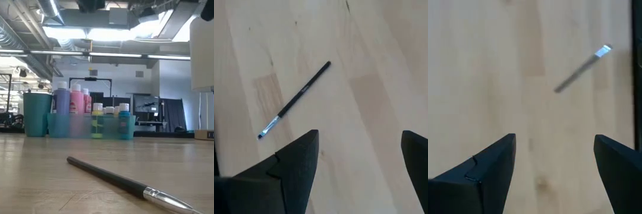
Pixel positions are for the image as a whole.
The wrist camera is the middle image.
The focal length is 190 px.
Q1. Tell me the sideways distance I'd have to cover to line up with the brush at pixel (295, 99).
a. left 0.078 m
b. right 0.078 m
A1. a

Q2. gripper pushed 0.4 m where it points... still short of the brush at pixel (295, 99)?
a. Yes
b. No
A2. b

